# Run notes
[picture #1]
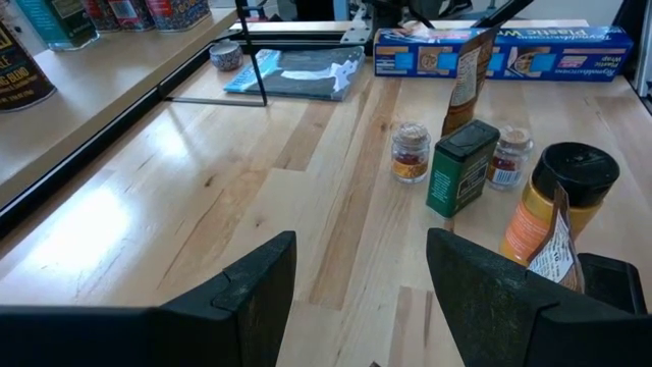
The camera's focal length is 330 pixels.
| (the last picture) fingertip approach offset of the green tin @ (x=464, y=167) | 7 in |
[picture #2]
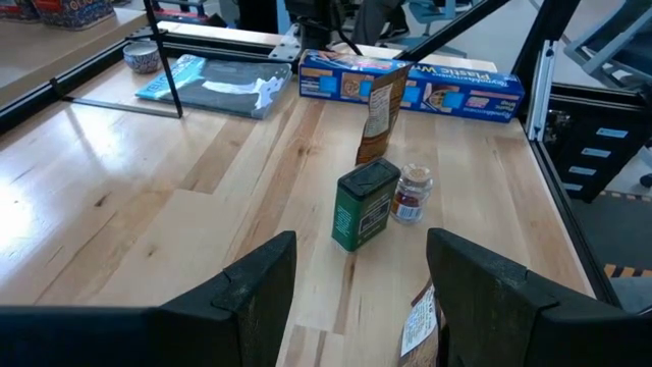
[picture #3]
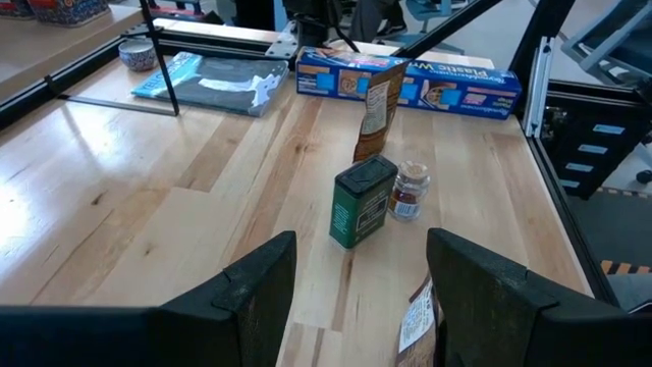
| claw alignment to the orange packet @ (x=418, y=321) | right: 2 in, then down: 4 in |
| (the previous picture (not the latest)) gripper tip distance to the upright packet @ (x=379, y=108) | 12 in |
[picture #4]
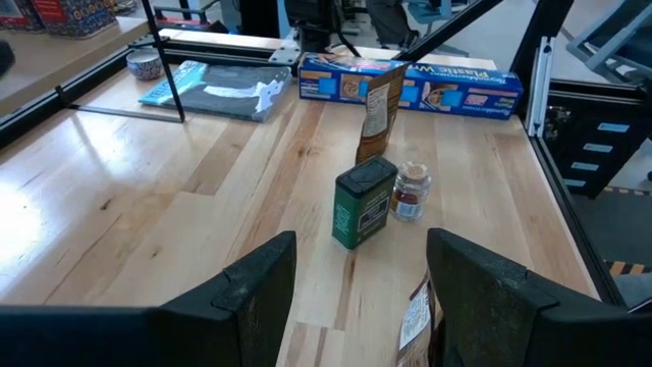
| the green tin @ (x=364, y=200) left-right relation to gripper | right |
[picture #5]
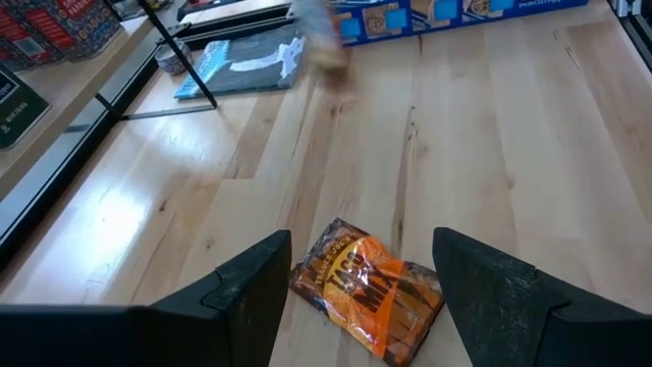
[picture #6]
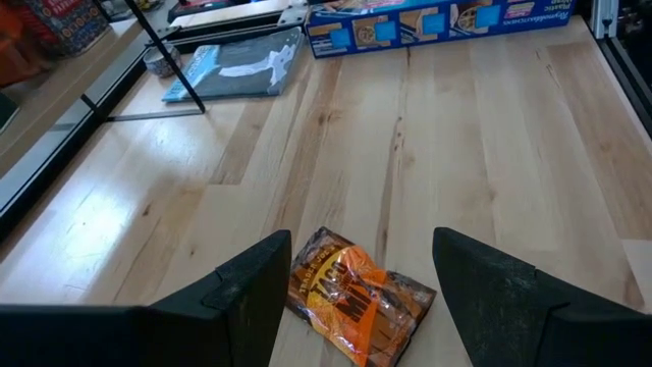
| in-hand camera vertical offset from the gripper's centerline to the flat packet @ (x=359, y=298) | down: 4 in |
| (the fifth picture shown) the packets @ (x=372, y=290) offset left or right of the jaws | right: 1 in |
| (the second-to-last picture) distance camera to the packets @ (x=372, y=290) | 10 in |
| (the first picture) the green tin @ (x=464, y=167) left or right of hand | right |
